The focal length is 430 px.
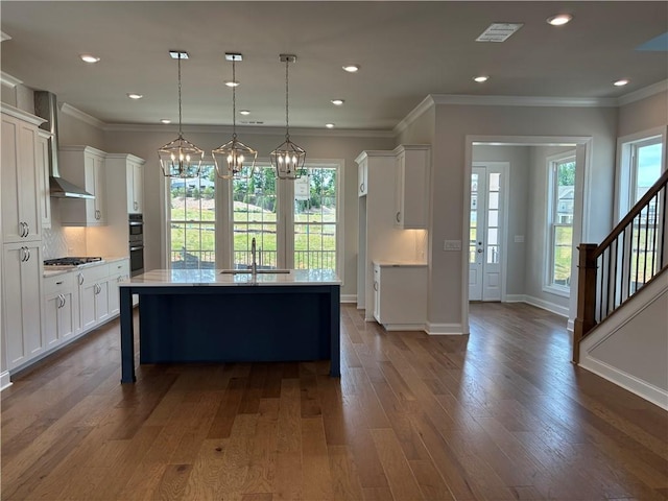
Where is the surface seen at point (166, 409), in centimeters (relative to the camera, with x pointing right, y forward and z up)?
(-126, 323, -120)

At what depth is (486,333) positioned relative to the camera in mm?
5438

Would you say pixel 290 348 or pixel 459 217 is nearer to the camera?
pixel 290 348

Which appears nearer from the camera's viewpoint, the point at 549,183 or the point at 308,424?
the point at 308,424

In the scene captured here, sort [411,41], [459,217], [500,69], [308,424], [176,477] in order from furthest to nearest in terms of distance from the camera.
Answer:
1. [459,217]
2. [500,69]
3. [411,41]
4. [308,424]
5. [176,477]

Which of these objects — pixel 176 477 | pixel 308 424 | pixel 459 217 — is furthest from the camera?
pixel 459 217

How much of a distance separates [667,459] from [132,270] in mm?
6518

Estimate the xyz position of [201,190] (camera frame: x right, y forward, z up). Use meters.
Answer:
(-2.19, 7.15, 1.00)

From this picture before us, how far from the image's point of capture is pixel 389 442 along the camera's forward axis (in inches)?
108

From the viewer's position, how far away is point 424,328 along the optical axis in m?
5.57

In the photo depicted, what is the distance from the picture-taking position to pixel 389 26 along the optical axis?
10.8ft

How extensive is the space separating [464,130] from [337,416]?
12.2 ft

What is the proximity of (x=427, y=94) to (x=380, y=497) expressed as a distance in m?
4.36

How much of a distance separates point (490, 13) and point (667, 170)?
1.94 metres

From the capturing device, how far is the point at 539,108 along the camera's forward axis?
5.28m

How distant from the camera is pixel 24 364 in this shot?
13.1ft

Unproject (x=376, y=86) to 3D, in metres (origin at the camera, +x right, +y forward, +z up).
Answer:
(0.47, 4.80, 1.83)

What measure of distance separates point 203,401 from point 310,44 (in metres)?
3.05

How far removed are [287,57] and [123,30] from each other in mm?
1338

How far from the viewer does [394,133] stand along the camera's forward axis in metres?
7.29

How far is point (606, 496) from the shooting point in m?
2.22

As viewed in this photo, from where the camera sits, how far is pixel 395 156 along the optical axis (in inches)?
232
